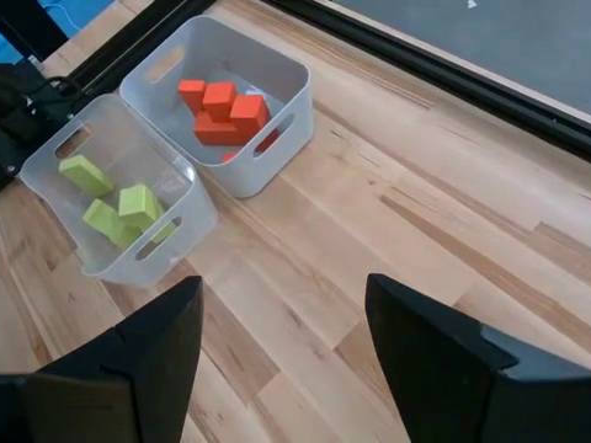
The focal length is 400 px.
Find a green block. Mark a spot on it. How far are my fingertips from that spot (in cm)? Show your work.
Where the fingertips would meet: pixel (291, 290), depth ≈ 10.9 cm
Green block: pixel (78, 170), depth ≈ 45.5 cm
Ahead = object depth − fingertip depth = 45.5 − 10.9 = 34.6 cm
Right of the fingertips ≈ -20.9 cm
Down from the fingertips ≈ -7.8 cm
Distance = √(ahead² + right² + down²) = √(34.6² + (-20.9)² + (-7.8)²) = 41.2 cm
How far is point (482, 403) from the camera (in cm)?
6.1
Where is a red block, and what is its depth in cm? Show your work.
Pixel: (190, 86)
Opposite edges: (192, 80), (192, 112)
Apparent size = 112 − 80 = 32 px
Physical size ≈ 3.7 cm
Distance from the camera = focal length × physical size ÷ apparent size = 400 × 3.7 ÷ 32 = 46.2 cm
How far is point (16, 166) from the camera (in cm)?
54.1
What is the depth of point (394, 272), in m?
0.358
